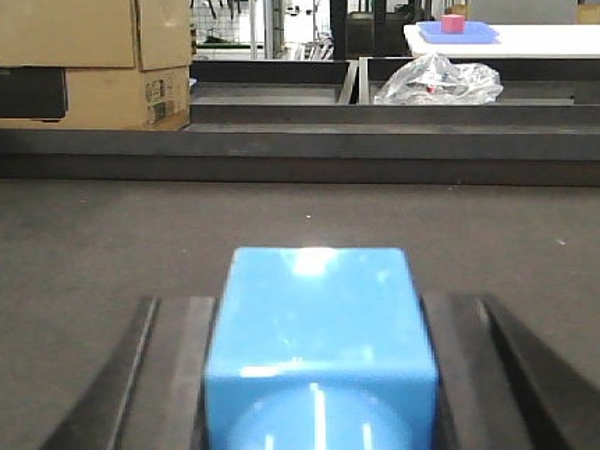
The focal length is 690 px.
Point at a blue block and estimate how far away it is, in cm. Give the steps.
Location: (322, 375)
Edge pixels: (205, 381), (436, 381)
Span in the image = 436 − 205 = 231 px
Actual span ≈ 2.8 cm
Depth = focal length × actual span / span in the image = 690 × 2.8 / 231 = 8.4 cm
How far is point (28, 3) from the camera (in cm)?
93.9
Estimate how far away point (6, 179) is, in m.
1.00
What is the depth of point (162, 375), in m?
0.09
